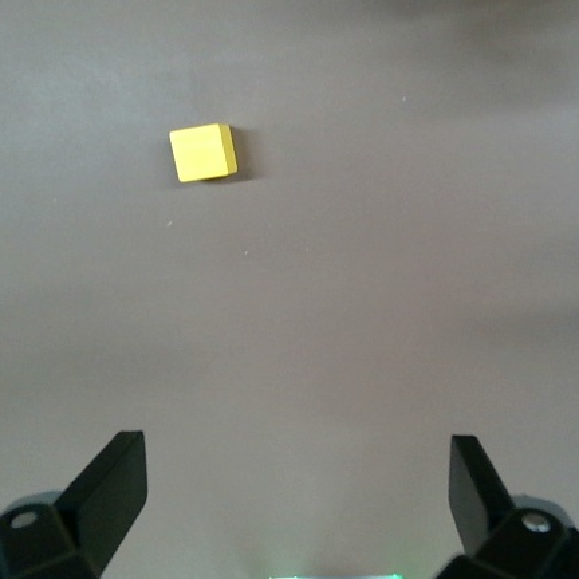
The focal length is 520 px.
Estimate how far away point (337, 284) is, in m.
0.578
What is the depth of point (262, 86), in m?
0.535
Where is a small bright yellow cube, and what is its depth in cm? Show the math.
Position in the image: (204, 153)
Opposite edges: (198, 126), (207, 179)
Apparent size = sqrt((207 - 198)^2 + (179 - 126)^2) = 54 px
Physical size ≈ 5.1 cm
Depth = focal length * physical size / apparent size = 520 * 5.1 / 54 = 49.1 cm
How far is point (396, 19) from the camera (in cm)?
51.4
